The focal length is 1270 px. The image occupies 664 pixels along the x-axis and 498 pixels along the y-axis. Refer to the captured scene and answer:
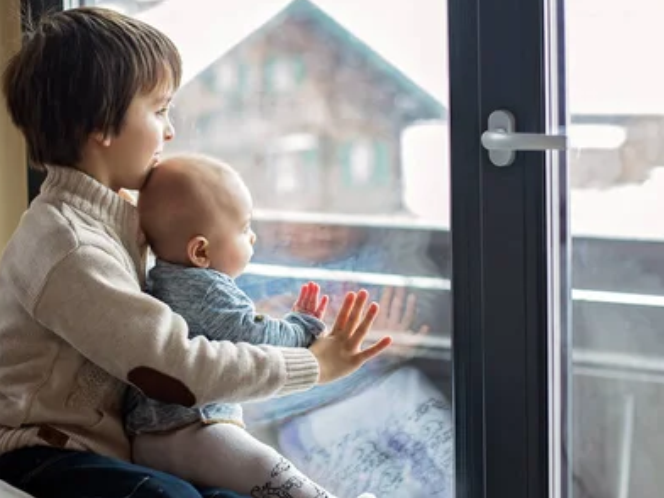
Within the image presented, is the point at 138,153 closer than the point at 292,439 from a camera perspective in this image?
Yes

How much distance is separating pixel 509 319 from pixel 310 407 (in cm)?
43

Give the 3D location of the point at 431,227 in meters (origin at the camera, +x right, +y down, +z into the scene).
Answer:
(0.16, -0.03, 2.02)

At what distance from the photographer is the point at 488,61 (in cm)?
189

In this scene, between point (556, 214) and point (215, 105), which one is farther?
point (215, 105)

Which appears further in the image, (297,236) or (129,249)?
(297,236)

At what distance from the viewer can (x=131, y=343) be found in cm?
166

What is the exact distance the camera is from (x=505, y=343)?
1933mm

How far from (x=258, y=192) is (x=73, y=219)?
0.51 metres

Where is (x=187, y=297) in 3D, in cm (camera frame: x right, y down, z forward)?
(-20, 7, 178)

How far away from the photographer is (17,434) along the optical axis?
1758 millimetres

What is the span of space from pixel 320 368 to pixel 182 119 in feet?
2.21

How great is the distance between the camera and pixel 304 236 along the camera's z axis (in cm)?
216

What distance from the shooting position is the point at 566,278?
6.24ft

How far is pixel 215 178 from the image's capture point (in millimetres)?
1788

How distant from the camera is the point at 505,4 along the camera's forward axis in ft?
6.11

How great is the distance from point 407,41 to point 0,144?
0.87 m

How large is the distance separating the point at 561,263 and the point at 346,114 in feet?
1.45

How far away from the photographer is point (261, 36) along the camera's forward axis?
2.16m

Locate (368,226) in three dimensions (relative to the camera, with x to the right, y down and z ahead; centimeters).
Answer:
(6, -4, 208)

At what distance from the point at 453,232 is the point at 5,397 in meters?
0.70
